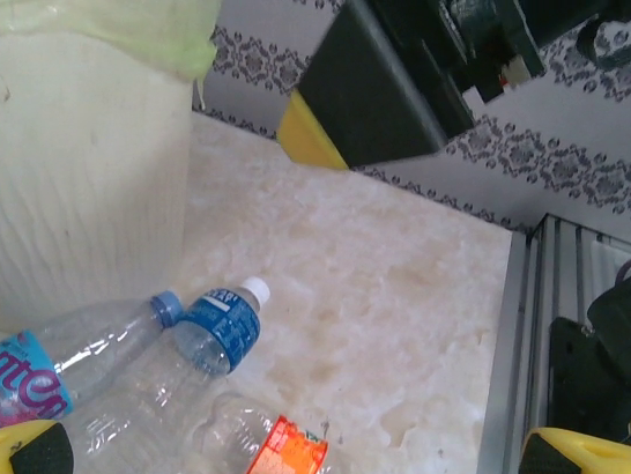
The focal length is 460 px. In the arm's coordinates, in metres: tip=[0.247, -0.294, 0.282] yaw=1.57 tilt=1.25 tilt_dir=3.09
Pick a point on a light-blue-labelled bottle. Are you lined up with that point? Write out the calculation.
Light-blue-labelled bottle: at (15, 383)
Where the gripper would land if lowered vertically: below the picture
Offset right in the picture ≈ -0.158 m
Offset up in the picture ≈ 0.123 m
Picture right, in the arm's axes = (cos(yaw), sin(yaw)) = (cos(1.57), sin(1.57)) = (0.001, 1.000)
Picture up, in the arm's axes = (-sin(yaw), cos(yaw)) = (-1.000, 0.001)
Move = offset right · picture right + offset up · picture up = -0.158 · (0.001, 1.000) + 0.123 · (-1.000, 0.001) = (-0.123, -0.158) m
Goal = tip + move = (0.247, -0.294) + (-0.123, -0.158) = (0.124, -0.452) m
Length of the move = √((-0.123)² + (-0.158)²) = 0.200 m
Lined up (within 0.02 m)? 0.200 ≥ 0.02, so no
